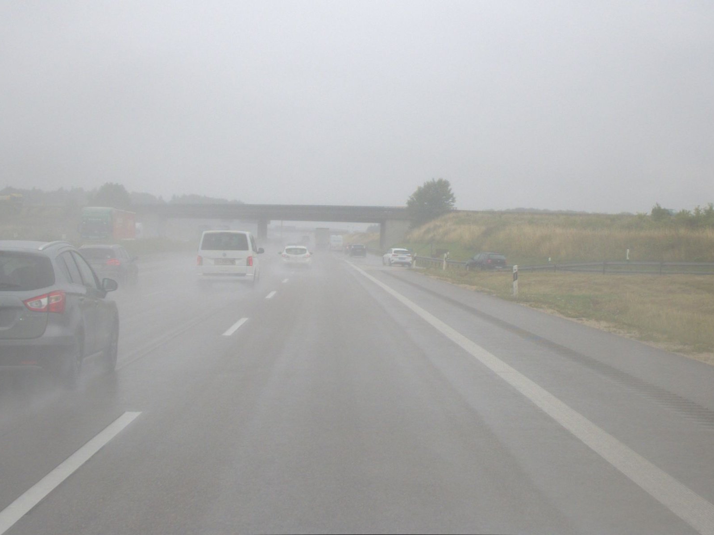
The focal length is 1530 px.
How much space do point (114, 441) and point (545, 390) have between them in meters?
5.74

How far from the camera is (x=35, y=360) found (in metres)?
13.5

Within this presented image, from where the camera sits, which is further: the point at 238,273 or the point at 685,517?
the point at 238,273

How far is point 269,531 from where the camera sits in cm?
807

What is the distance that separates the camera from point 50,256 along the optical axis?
1363 centimetres

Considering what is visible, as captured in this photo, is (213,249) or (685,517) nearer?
(685,517)

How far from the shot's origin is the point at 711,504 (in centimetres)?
899

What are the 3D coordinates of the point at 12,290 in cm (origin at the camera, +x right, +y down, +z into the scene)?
(-303, 20, 1349)

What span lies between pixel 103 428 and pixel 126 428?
10.0 inches

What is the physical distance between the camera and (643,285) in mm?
53436

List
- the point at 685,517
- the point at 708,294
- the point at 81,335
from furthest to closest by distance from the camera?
the point at 708,294 → the point at 81,335 → the point at 685,517

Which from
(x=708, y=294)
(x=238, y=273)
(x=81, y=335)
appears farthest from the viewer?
(x=238, y=273)

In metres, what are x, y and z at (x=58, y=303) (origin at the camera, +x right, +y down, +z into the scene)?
(-2.64, 0.32, 13.59)

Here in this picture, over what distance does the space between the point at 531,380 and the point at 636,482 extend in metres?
7.34

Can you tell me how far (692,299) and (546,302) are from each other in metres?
5.63

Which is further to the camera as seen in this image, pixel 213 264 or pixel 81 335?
pixel 213 264

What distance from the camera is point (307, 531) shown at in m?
7.94

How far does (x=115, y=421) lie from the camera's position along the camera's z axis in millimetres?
13222

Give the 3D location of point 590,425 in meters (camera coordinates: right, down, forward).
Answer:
(1.96, 1.32, 12.87)

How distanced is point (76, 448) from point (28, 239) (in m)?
3.11

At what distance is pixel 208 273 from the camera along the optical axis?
4762 cm

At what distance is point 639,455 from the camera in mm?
11020

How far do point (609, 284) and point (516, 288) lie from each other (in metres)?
10.1
